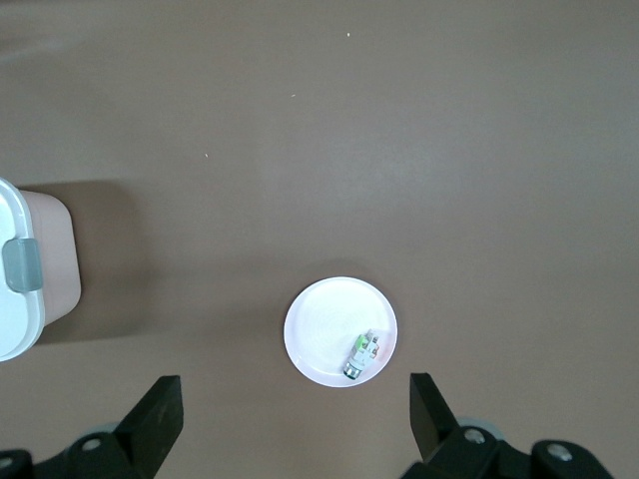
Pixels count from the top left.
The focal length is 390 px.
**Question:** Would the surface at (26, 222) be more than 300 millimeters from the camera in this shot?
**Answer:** Yes

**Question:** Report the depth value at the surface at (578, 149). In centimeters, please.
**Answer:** About 62.9 centimeters.

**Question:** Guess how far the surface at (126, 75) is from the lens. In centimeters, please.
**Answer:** I'd estimate 60.0 centimeters.

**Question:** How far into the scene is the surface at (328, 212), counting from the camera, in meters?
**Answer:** 0.627 meters.

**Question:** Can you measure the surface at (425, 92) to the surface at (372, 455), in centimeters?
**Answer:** I get 61.7 centimeters.

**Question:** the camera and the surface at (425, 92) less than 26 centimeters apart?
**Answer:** No

